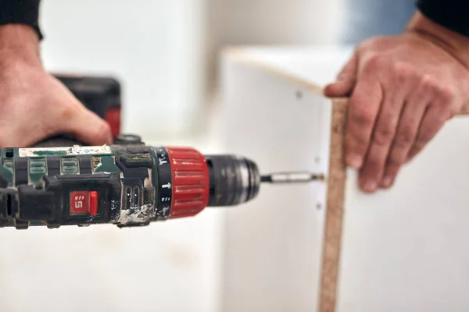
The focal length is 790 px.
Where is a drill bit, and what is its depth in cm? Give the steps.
Location: (291, 177)
Edges: (260, 179), (324, 176)
Size in the image = sqrt((324 - 260)^2 + (179 - 176)^2) = 64 px
Actual size: about 5.2 cm
Depth = focal length * actual size / size in the image = 790 * 5.2 / 64 = 64.2 cm
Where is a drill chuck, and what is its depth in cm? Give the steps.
Location: (232, 180)
Edges: (207, 164), (257, 193)
Size in the image = sqrt((257 - 207)^2 + (193 - 164)^2) = 58 px
Actual size: about 4.4 cm
Depth = focal length * actual size / size in the image = 790 * 4.4 / 58 = 59.9 cm
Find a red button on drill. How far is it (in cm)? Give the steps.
Location: (84, 202)
Edges: (70, 203), (98, 202)
Size in the image = sqrt((98 - 70)^2 + (203 - 202)^2) = 28 px
Actual size: about 1.9 cm
Depth = focal length * actual size / size in the image = 790 * 1.9 / 28 = 53.6 cm
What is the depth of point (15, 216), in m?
0.53
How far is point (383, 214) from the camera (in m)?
0.64
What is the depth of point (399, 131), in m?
0.60
